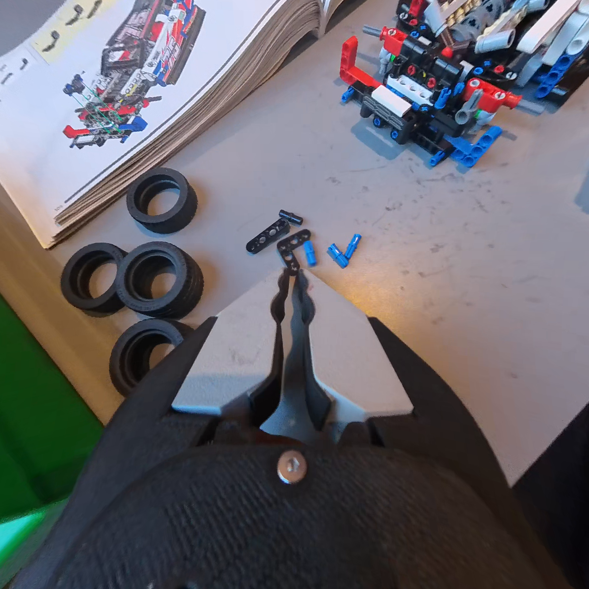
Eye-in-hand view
1. I'd like to know the distance between the grey table seen at (414, 255) and the open instruction book seen at (143, 79).
A) 231 mm B) 125 mm
A) 231 mm
2. So how far is the black pin seen at (290, 215) from the black L-shaped beam seen at (291, 247)?
A) 35 mm B) 21 mm
B) 21 mm
3. Give the depth of the grey table seen at (414, 255) relative to the camera.
A) 152 mm B) 245 mm
A) 152 mm
4. Quick one: depth of the partly built car model seen at (446, 82)?
A) 146 mm B) 268 mm C) 909 mm D) 494 mm
A) 146 mm
5. For the log: distance between the partly built car model seen at (446, 82) and the black straight beam seen at (267, 236)?
A) 83 mm B) 49 mm C) 232 mm D) 139 mm
D) 139 mm
